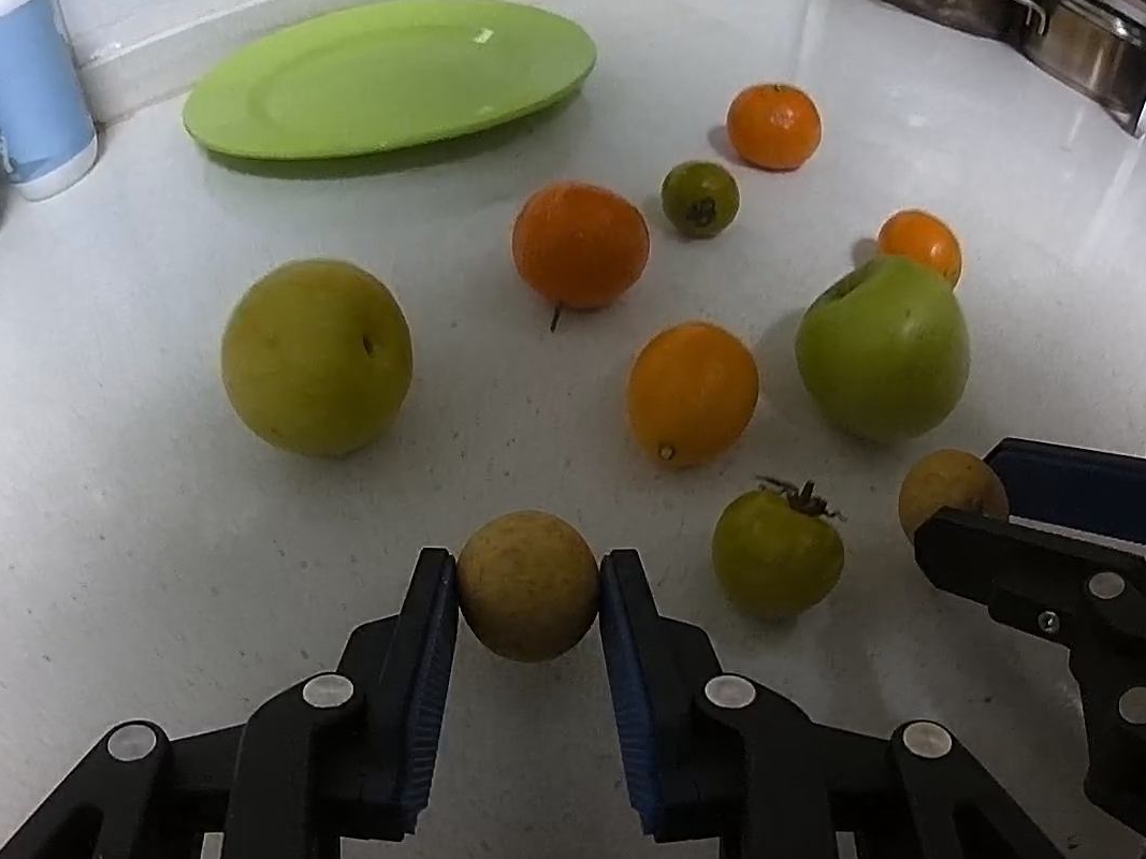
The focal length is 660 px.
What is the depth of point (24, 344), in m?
0.206
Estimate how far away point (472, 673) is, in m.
0.133
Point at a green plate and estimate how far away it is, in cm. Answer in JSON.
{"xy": [388, 75], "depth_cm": 32.5}
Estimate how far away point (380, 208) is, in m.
0.245
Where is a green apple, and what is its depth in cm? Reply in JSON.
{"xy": [317, 362], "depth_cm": 14.0}
